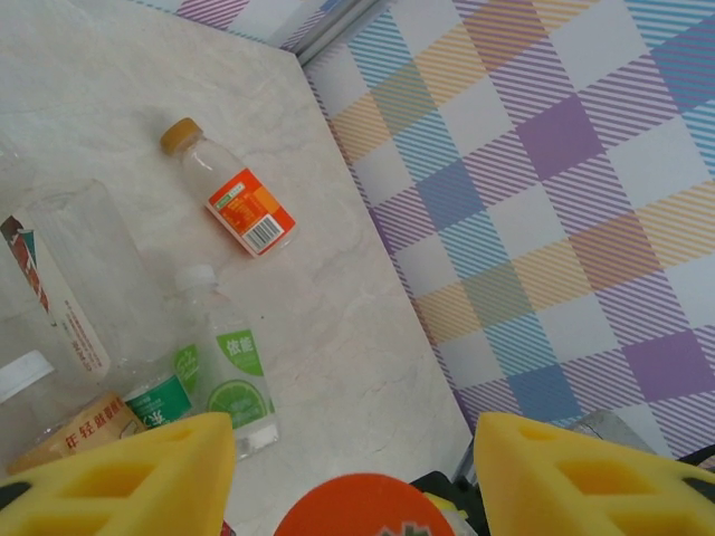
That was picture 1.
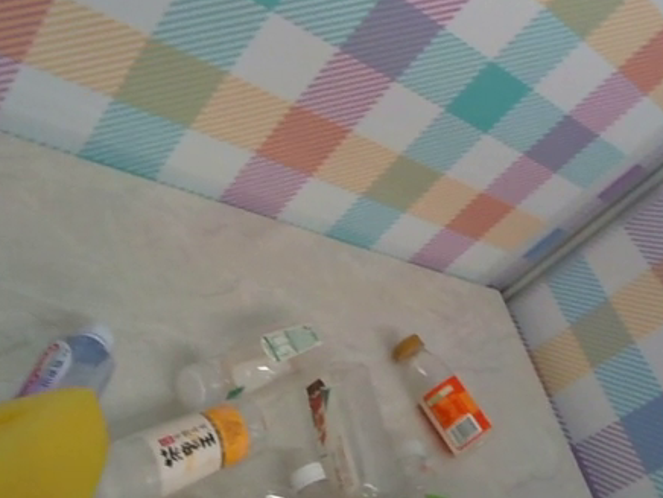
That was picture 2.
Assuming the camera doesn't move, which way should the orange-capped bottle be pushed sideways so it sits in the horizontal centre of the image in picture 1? right
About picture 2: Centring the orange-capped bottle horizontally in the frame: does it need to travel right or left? left
